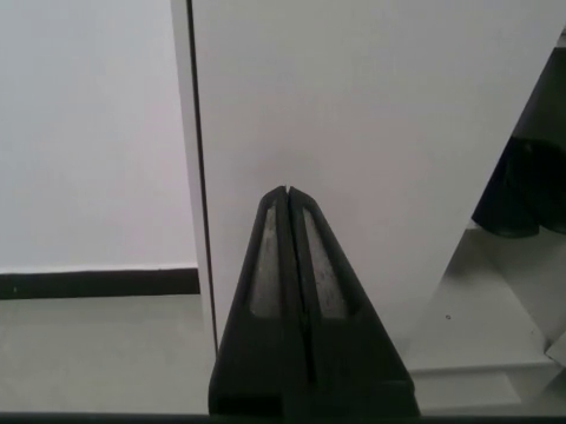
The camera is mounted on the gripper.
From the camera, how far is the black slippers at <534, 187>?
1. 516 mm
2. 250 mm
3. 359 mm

1

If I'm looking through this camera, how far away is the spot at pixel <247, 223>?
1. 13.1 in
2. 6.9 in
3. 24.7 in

1

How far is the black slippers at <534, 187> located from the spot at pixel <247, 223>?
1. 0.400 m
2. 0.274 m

1

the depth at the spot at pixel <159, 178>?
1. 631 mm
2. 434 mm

1

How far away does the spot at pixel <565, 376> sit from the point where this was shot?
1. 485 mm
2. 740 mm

2

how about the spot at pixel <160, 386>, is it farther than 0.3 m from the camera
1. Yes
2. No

1

